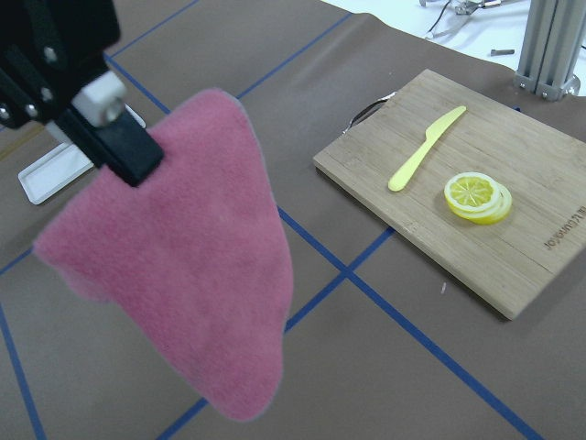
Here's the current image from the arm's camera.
Q: distance between the spot at (17, 247) and the spot at (4, 272), in cm? Tell me briefly.
Answer:
The Euclidean distance from the spot at (17, 247) to the spot at (4, 272) measures 4.6 cm.
140 cm: is the spot at (51, 320) farther than that from the camera? (Y/N)
Answer:
N
Depth of the spot at (33, 418) from the viewer, in cm? Tell me briefly.
Answer:
The distance between the lens and the spot at (33, 418) is 51.0 cm.
